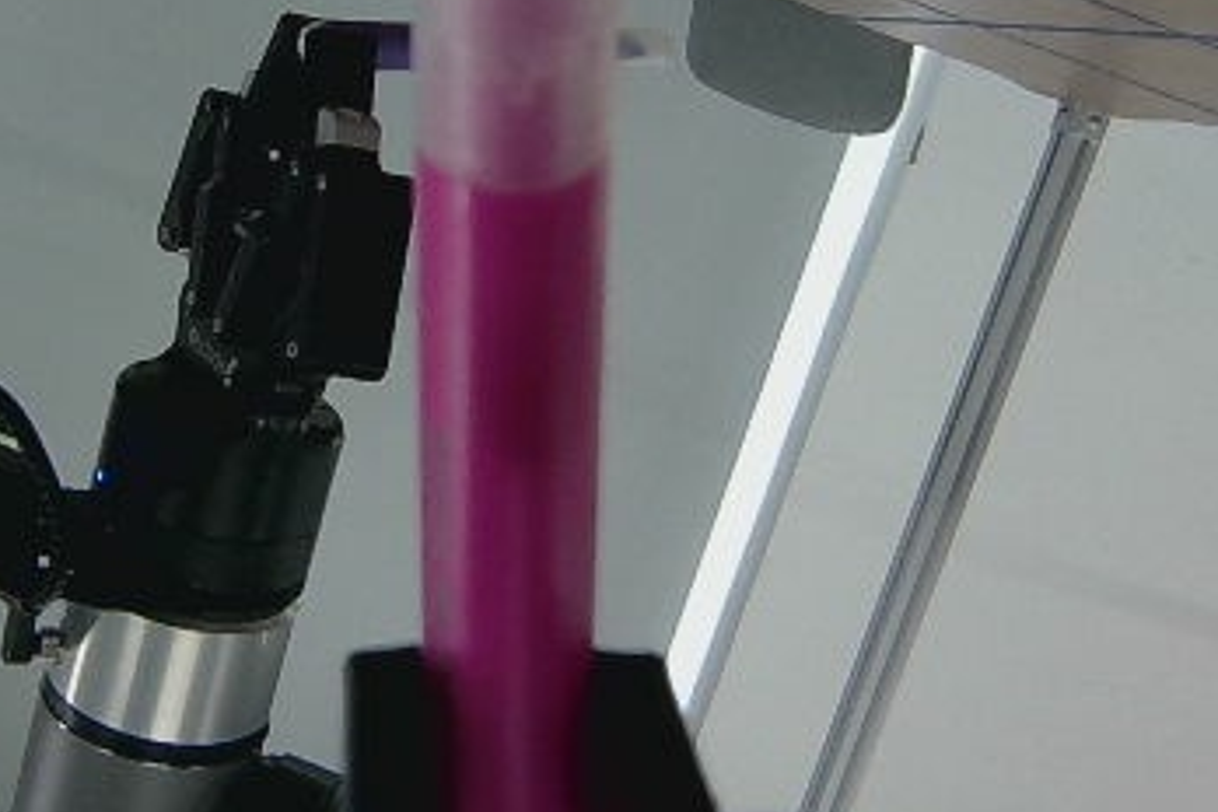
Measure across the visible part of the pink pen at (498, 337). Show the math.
Actual size ≈ 1.5 cm
Endpoints: (421, 337), (600, 337)
Apparent size = 600 − 421 = 179 px
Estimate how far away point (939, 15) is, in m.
1.127
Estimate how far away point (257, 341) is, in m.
0.512
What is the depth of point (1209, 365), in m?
2.658
